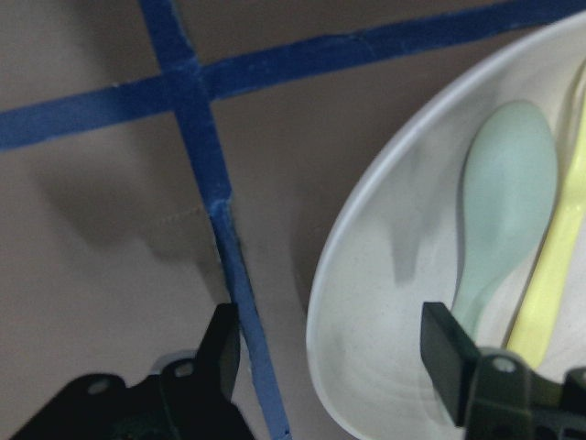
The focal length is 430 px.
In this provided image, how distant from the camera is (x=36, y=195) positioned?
12.3 centimetres

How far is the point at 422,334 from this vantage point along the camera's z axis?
15.2 centimetres

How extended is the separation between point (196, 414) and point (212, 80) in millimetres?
86

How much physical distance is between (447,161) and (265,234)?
6.9cm

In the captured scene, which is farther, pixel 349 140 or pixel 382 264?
pixel 382 264

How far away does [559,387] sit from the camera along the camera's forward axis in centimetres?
10.5

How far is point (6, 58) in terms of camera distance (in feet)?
0.343

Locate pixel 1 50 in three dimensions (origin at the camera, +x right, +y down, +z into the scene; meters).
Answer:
(-0.073, -0.041, 0.103)

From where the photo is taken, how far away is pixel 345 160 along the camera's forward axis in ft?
0.478

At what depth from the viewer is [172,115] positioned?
4.81 inches

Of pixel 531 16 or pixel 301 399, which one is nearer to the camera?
pixel 531 16

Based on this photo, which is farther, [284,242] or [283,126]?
[284,242]

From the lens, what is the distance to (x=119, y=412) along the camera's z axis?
0.316 feet

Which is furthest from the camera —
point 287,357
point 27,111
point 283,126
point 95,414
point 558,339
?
point 558,339

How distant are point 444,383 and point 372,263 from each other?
0.050 m

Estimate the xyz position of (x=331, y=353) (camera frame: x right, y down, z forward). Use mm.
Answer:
(12, 52, 166)

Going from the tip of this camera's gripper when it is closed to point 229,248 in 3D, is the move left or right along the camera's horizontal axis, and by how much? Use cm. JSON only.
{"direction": "left", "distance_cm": 3.6}

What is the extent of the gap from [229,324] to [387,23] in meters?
0.102

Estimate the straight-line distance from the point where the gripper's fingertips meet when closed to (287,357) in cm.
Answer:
4.0

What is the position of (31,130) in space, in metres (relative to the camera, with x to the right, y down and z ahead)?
(-0.072, -0.023, 0.114)

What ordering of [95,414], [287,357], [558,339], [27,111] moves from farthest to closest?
1. [558,339]
2. [287,357]
3. [27,111]
4. [95,414]

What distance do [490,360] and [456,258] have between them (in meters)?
0.070

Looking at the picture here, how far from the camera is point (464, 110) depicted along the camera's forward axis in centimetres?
14.0

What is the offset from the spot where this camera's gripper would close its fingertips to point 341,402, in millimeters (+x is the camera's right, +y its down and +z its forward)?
(4, 34, 9)

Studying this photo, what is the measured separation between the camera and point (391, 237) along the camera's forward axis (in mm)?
160

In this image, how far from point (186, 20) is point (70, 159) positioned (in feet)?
0.165

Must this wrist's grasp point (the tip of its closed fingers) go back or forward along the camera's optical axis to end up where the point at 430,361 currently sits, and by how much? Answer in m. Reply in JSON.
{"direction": "back", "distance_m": 0.019}
